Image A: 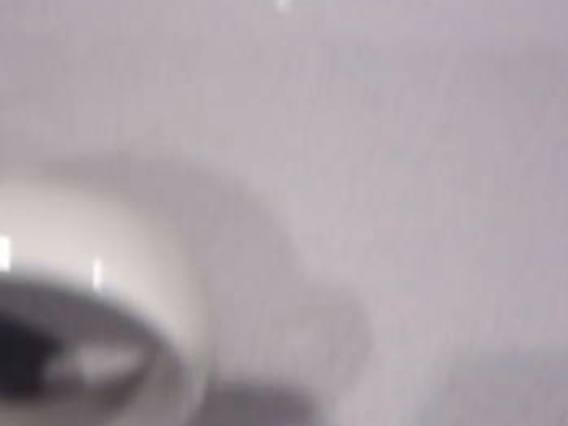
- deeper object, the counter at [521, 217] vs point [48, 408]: The counter at [521, 217]
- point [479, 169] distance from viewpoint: 242 millimeters
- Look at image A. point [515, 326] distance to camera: 199 millimeters
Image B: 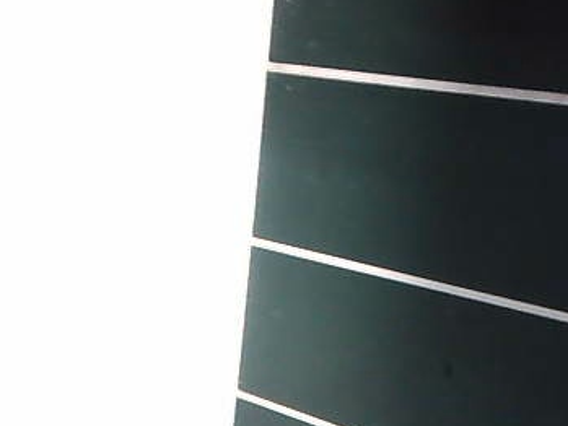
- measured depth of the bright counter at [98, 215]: 328 millimeters
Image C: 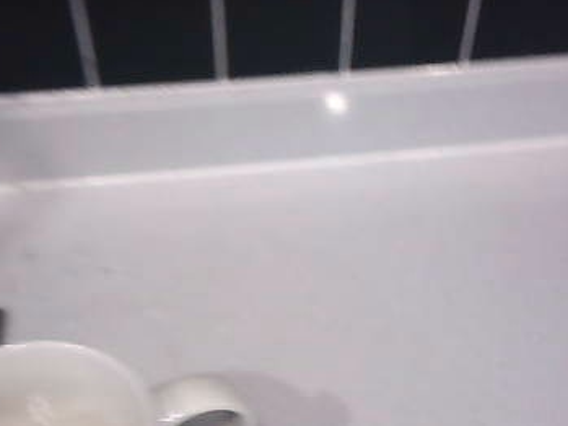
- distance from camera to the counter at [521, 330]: 390 millimeters
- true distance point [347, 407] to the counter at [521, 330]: 108 millimeters
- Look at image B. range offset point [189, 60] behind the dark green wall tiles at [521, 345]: 47 millimeters
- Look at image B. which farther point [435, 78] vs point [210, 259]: Point [210, 259]
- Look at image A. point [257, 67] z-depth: 261 millimeters
